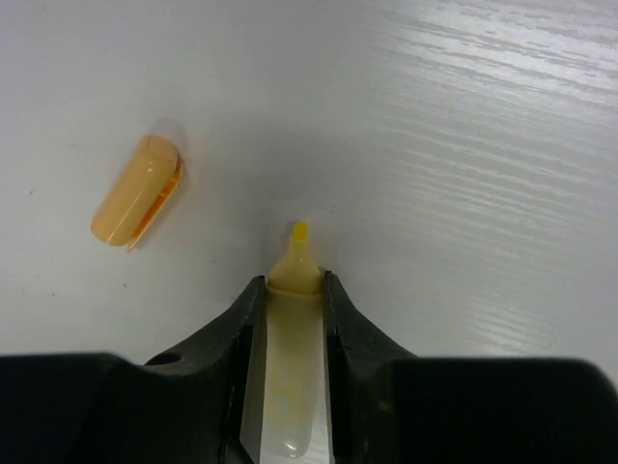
[request] Estimate the distance that separates the yellow highlighter near (x=294, y=280) and the yellow cap near (x=151, y=178).
A) 0.06 m
B) 0.13 m
C) 0.03 m
[reply] A) 0.06 m
[request] how long is the yellow cap near (x=151, y=178) actually, not in the image
A) 0.04 m
B) 0.08 m
[reply] A) 0.04 m
